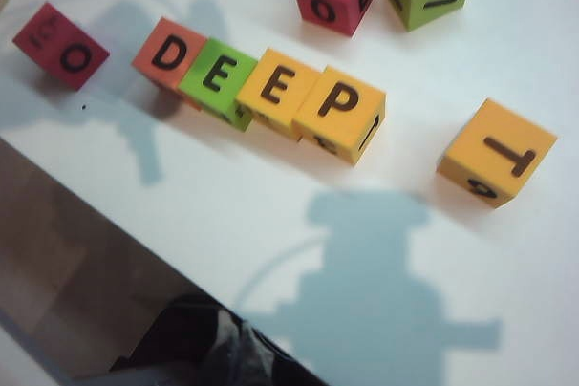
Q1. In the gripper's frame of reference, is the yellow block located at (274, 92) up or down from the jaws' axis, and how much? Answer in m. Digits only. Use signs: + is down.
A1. 0.041

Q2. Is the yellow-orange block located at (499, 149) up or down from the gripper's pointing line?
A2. down

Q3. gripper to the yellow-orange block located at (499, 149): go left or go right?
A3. right

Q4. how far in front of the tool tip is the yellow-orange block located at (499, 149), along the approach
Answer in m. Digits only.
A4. 0.191

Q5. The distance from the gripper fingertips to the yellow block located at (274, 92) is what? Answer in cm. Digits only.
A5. 25.6

